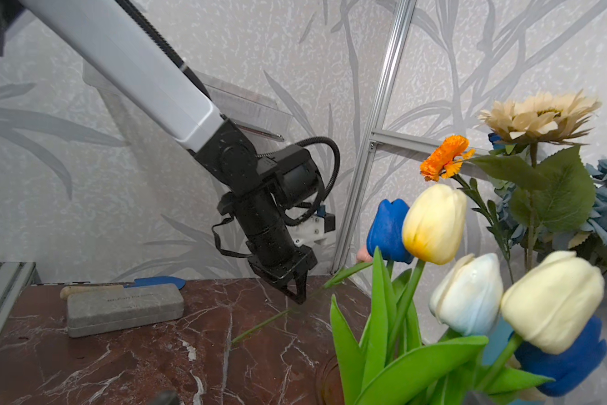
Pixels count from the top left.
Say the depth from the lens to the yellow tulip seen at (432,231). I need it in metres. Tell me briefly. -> Depth: 0.179 m.
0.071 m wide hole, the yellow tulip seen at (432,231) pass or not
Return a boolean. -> true
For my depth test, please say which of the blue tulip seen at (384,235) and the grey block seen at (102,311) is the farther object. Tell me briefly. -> My answer is the grey block.
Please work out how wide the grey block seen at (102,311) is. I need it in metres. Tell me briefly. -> roughly 0.065 m
